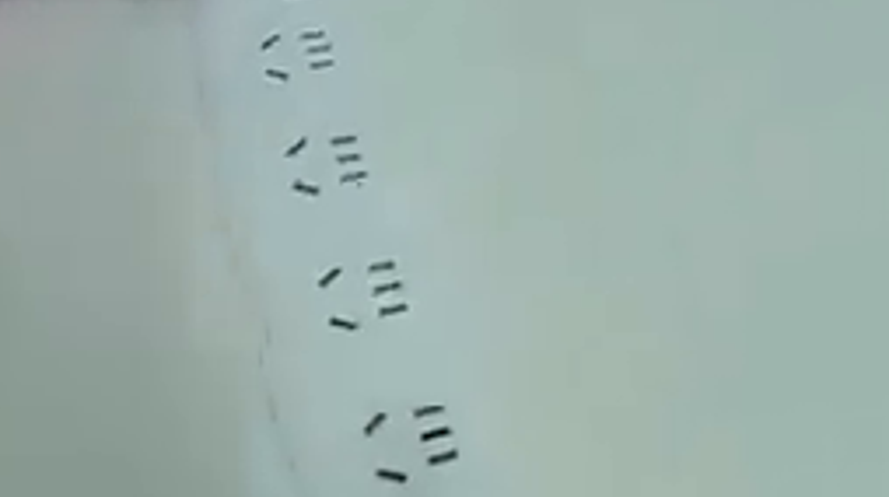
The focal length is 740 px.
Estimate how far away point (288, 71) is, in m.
0.22
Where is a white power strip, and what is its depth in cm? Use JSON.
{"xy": [365, 383], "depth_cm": 18.6}
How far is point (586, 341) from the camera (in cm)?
20.4
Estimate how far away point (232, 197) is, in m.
0.20
